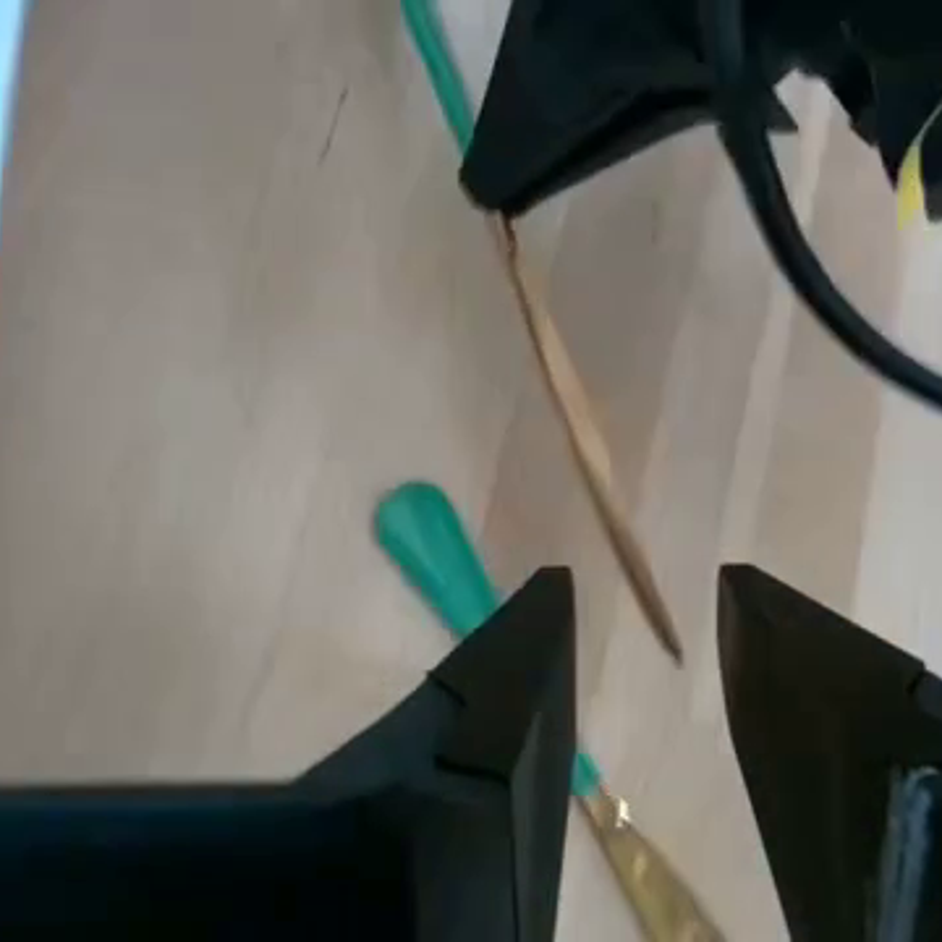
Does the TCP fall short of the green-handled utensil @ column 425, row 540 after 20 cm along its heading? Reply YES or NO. NO
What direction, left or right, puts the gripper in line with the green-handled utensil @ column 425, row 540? left
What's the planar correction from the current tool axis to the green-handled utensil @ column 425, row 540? left by 4.9 cm, then down by 4.4 cm
